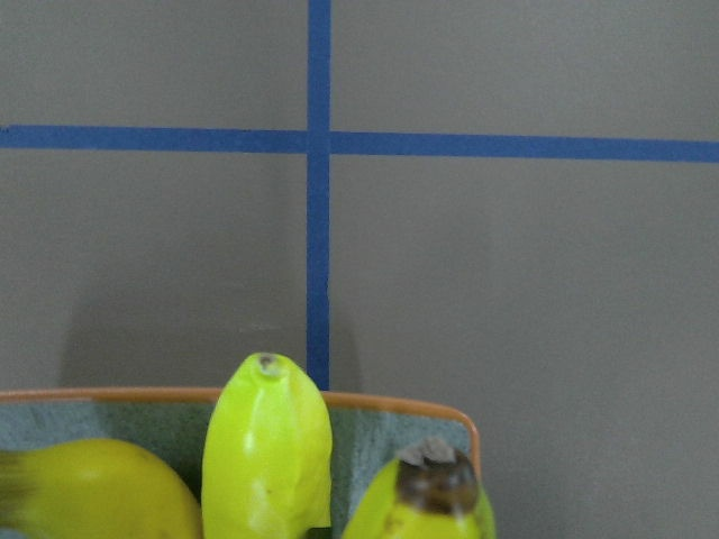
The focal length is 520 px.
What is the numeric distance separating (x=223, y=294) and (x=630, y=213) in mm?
190

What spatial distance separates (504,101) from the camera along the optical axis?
0.781 ft

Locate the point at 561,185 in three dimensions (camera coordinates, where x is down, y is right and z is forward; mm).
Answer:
(-40, 93, 239)

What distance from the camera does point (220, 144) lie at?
22.9 centimetres

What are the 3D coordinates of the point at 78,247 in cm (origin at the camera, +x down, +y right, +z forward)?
(-1.0, -12.1, 22.5)

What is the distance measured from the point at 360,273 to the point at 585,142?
0.396ft

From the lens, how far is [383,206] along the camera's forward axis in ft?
0.767

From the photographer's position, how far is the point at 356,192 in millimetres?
233

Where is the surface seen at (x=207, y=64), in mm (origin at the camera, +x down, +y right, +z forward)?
(-91, -67, 229)

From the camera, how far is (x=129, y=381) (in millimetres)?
226

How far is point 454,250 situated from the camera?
0.236 metres

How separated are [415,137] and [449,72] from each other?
0.034 m

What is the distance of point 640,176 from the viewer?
9.52 inches

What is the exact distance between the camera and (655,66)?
9.57 inches

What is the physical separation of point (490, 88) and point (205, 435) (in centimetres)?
18.8

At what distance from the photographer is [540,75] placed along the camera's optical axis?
0.785 feet

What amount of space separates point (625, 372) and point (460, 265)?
9.2 centimetres

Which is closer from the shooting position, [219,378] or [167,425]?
[167,425]

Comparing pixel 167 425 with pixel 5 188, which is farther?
pixel 5 188

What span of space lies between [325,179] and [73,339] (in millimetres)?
129
